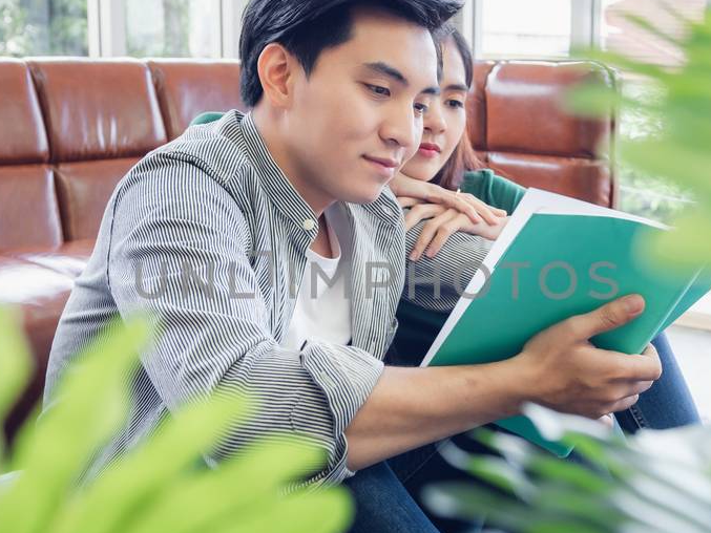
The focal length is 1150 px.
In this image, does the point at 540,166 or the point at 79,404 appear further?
the point at 540,166

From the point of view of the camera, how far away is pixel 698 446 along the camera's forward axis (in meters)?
0.54

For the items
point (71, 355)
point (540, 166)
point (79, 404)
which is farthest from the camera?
point (540, 166)

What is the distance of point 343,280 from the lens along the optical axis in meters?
1.60

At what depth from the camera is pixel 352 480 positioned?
1.27 m

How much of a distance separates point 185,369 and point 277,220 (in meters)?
0.34

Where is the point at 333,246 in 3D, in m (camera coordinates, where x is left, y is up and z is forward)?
(0.03, 0.03, 1.62)

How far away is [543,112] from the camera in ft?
10.9

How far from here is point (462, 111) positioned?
2.26 m

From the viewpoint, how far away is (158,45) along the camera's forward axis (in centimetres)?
456

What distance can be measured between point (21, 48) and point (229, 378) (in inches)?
131

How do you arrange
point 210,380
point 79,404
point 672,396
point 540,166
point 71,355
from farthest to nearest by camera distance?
point 540,166
point 672,396
point 71,355
point 210,380
point 79,404

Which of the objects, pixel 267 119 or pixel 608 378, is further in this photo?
pixel 267 119

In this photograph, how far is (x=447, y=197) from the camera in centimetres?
197

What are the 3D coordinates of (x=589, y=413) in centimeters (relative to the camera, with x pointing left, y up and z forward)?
(-27, -17, 134)

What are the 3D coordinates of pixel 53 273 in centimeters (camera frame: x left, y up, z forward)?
(65, -1, 248)

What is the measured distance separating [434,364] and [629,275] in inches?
9.7

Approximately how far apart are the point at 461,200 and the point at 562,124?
4.63ft

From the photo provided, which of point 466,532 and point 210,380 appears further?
point 466,532

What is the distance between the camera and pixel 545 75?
336cm

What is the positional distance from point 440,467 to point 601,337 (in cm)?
37

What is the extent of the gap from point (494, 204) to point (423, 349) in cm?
60

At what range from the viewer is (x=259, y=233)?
1.41 m
